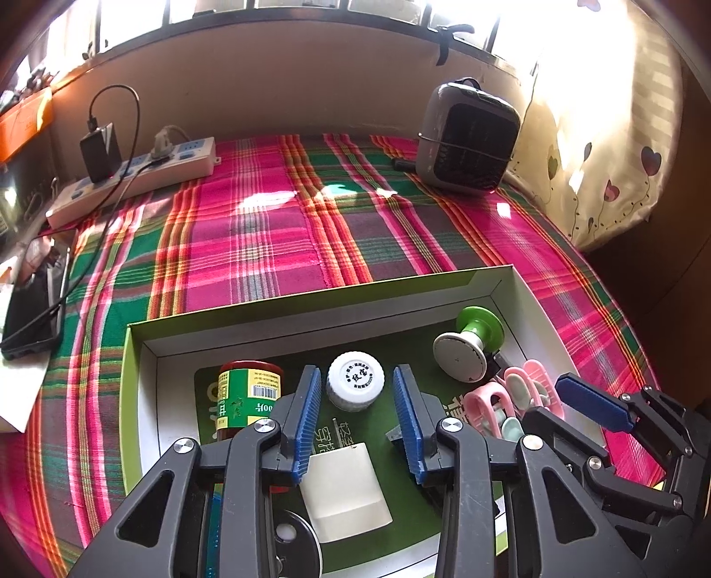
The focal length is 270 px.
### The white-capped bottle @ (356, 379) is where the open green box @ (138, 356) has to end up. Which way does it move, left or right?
right

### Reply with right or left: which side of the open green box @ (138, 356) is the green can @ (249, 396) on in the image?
right

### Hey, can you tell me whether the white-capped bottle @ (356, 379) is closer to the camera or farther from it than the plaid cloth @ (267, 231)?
closer

